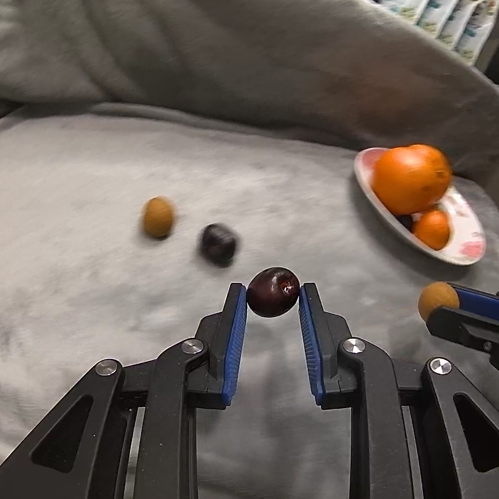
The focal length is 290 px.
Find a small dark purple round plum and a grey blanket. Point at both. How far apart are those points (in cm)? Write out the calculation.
Small dark purple round plum: at (274, 287), depth ≈ 11.5 cm
Grey blanket: at (34, 273), depth ≈ 13.1 cm
Difference across the image ≈ 15.1 cm
Depth difference = 13.1 - 11.5 = 1.6 cm
Total distance = sqrt(difference across the image^2 + depth difference^2) = sqrt(15.1^2 + 1.6^2) = 15.2 cm
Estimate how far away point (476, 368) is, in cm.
17.3
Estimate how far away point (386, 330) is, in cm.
18.4
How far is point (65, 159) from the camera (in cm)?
20.1
